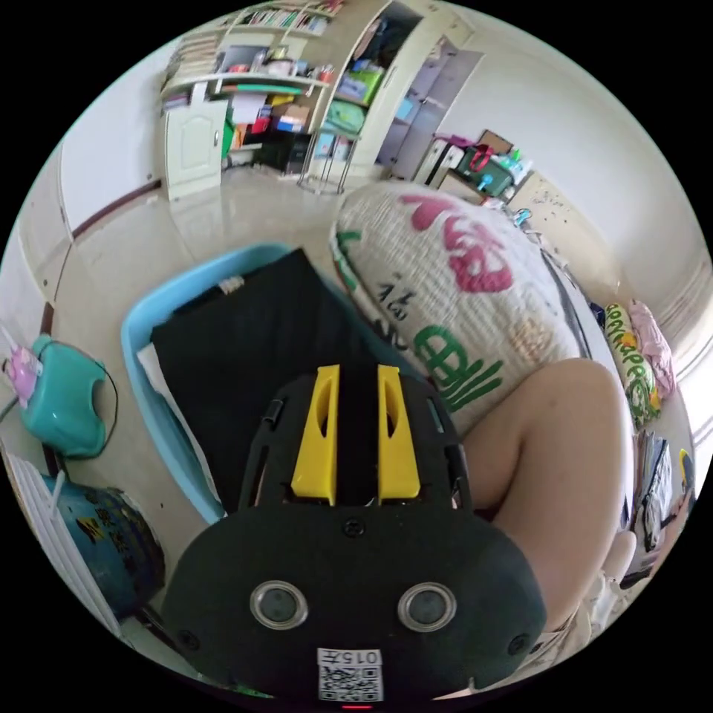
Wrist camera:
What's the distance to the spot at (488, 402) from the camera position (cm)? 36.2 cm
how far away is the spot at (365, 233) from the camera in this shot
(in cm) 32.3 cm
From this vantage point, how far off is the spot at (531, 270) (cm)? 31.4 cm
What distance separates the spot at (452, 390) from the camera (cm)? 38.7 cm
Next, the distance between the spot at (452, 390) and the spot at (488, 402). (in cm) 7.8 cm
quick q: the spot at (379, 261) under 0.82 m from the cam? Yep
